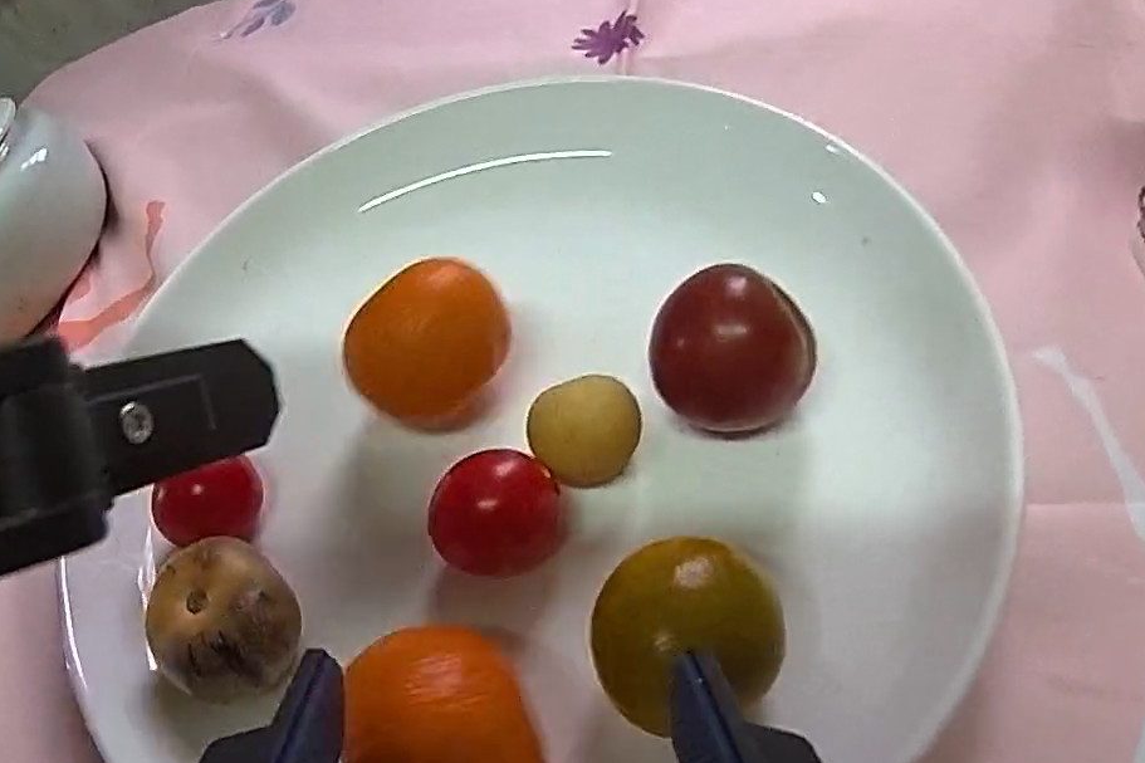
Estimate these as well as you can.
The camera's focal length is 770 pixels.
**Please work out how wide the red tomato at pixel (x=497, y=504) is.
A. 0.9cm
B. 3.0cm
C. 1.6cm**
B

**Could you estimate how far the red tomato at pixel (x=497, y=504) is from the camera?
A. 17.2cm
B. 35.9cm
C. 8.2cm**
A

**For the log: distance between the white plate at pixel (x=595, y=192) and the red tomato at pixel (x=497, y=504)?
A. 25.6cm
B. 11.9cm**
B

